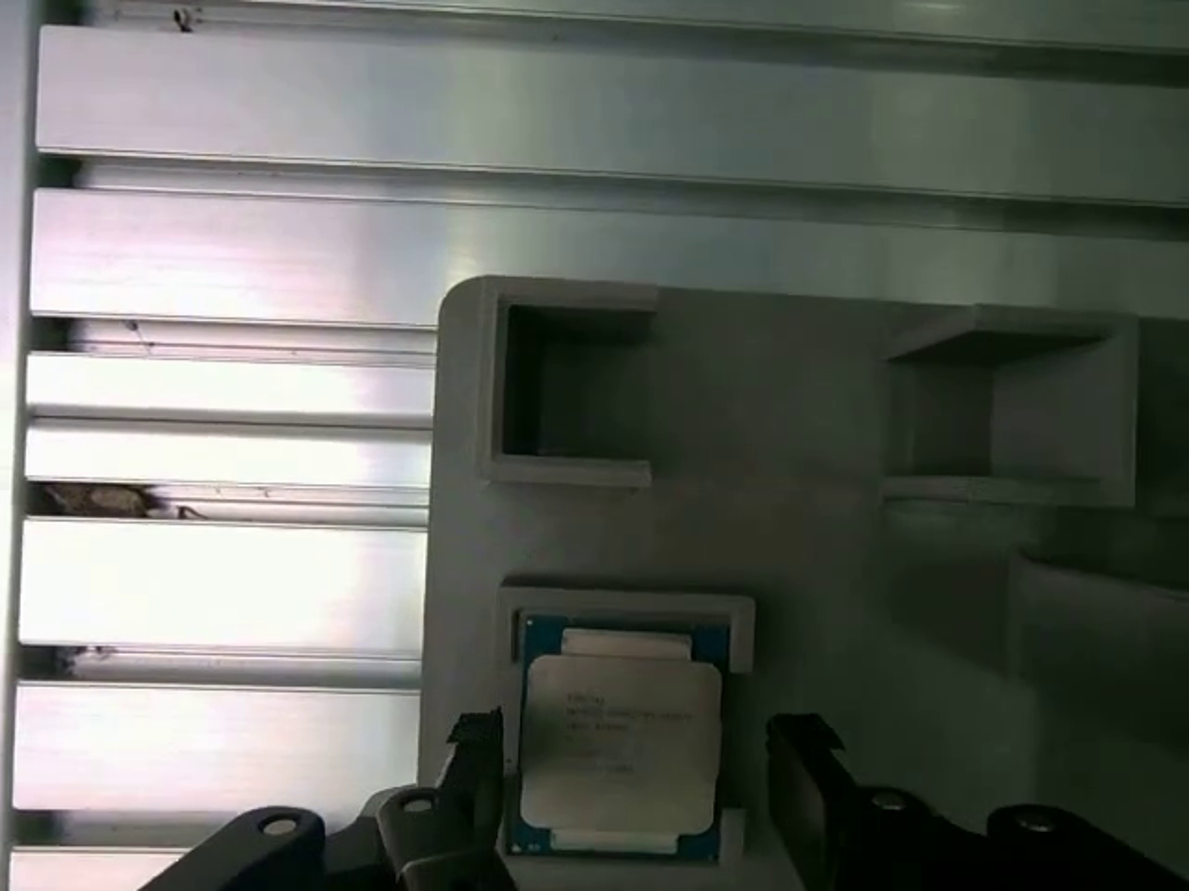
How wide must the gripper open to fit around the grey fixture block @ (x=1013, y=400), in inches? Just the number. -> 1.9
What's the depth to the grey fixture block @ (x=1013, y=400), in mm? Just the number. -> 169
